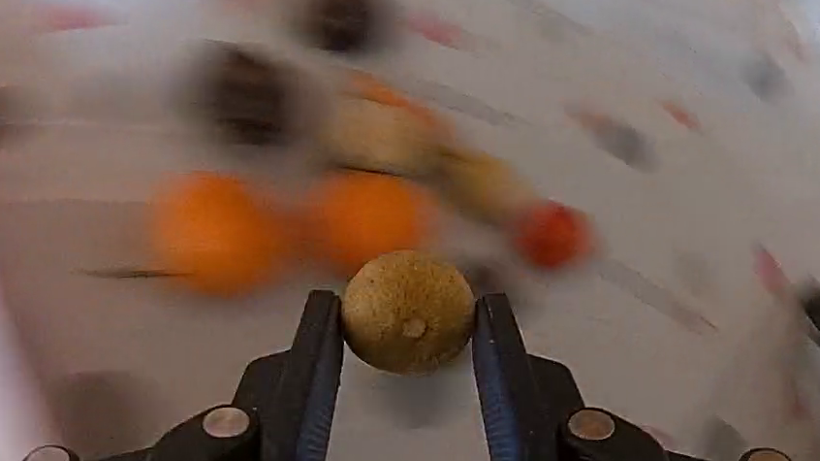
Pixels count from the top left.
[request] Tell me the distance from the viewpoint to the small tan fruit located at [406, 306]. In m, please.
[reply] The small tan fruit located at [406, 306] sits about 0.113 metres away.
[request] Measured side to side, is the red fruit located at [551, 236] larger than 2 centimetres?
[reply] Yes
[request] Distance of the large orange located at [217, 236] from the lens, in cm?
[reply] Somewhere near 17.0 centimetres.
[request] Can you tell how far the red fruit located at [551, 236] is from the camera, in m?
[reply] Its depth is about 0.234 metres.
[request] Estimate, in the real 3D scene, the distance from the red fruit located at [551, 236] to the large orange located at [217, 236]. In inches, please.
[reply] approx 5.2 inches
